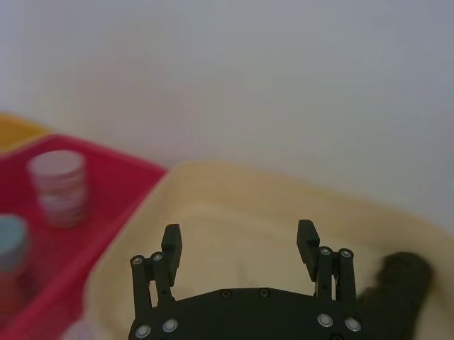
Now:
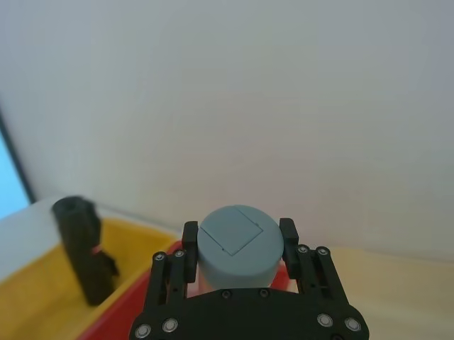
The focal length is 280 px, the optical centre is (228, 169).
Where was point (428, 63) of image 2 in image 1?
out of view
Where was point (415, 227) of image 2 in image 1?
[295, 148]
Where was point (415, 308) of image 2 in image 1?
[279, 216]
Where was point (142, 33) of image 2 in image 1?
out of view
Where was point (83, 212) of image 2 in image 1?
out of view
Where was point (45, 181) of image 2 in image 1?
out of view
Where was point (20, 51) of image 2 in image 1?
out of view
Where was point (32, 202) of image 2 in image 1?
out of view
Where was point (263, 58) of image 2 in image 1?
out of view
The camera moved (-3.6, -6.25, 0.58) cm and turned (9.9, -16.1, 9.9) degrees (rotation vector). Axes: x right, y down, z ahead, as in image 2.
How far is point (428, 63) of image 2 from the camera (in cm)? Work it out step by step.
Same point in image 1: out of view, so can't triangulate
Estimated depth ≈ 27.5 cm
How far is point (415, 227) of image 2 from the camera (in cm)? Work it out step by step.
Same point in image 1: (295, 148)
Lens distortion: small
Corrected for the turn = (295, 148) rotated by (-9.9, 16.1, -9.9) degrees = (385, 177)
Parallax in y = 177 − 227 = -50 px
Pixels from centre = 177 − 169 = 8 px
Depth = (focal length × move down − pixels from centre × move ahead) ÷ parallax = (280 × (-6.25) − 8 × 0.58) ÷ (-50) = (-1750 − 4.64) ÷ (-50) = -1754.64 ÷ (-50) = 35.1 cm
